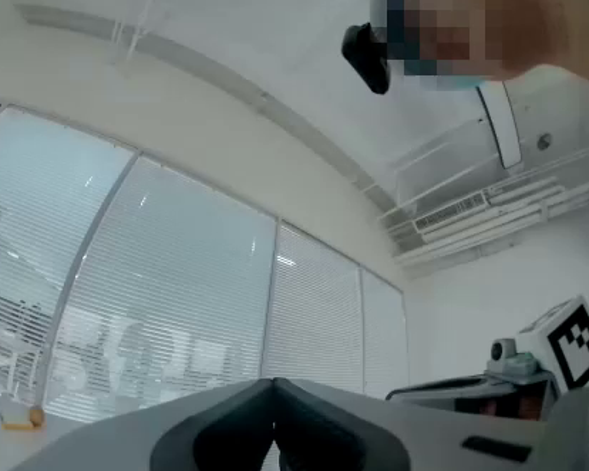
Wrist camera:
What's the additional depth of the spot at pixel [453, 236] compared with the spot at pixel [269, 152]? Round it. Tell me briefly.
I'd say 0.6m.

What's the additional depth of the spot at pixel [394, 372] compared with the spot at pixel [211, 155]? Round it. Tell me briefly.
I'd say 0.5m.

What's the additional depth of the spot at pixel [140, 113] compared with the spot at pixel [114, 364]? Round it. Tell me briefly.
I'd say 0.6m.

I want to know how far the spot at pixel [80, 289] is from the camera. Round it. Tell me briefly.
Depth: 0.7m.

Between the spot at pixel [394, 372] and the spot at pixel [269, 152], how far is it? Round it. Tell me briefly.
Just about 2.7m.

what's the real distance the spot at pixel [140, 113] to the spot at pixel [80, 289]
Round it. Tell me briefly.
~1.3m

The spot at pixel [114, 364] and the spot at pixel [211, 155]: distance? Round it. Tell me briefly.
Straight line: 1.5m.

